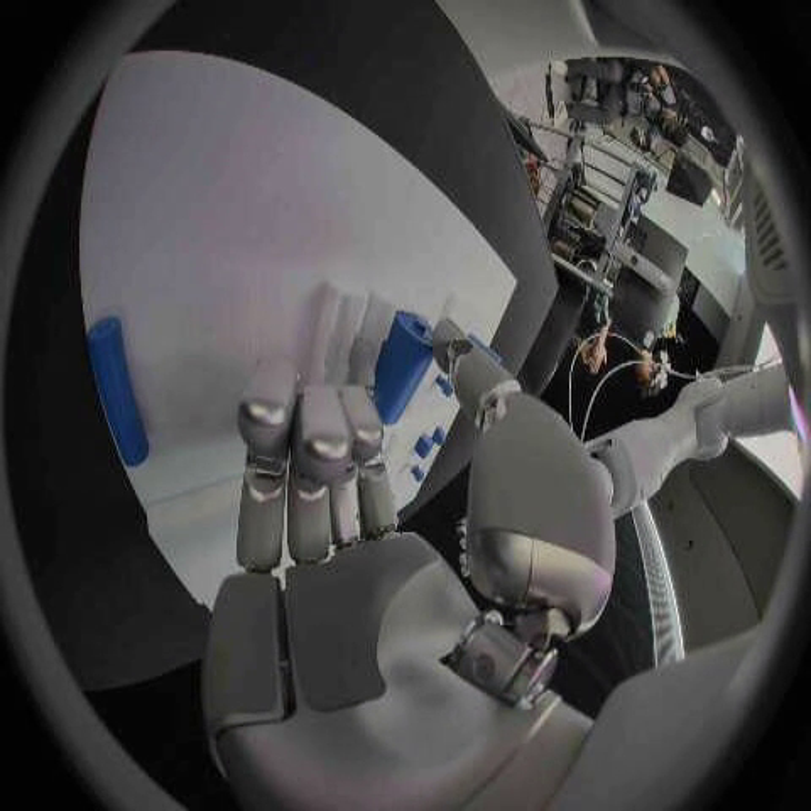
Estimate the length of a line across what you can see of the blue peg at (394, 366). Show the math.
Real size ≈ 3.2 cm
Edge pixels: (378, 360), (422, 378)
Size in pixels = √((422 - 378)² + (378 - 360)²) = 48 px
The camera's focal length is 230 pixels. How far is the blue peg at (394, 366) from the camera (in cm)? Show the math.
Depth = focal length · real size / size in pixels = 230 · 3.2 / 48 = 15.3 cm
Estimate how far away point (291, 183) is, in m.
0.072
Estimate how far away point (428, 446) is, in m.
0.283
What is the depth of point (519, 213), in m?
0.201
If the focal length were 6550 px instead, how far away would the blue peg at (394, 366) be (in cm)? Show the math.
Depth = focal length · real size / size in pixels = 6550 · 3.2 / 48 = 436.7 cm
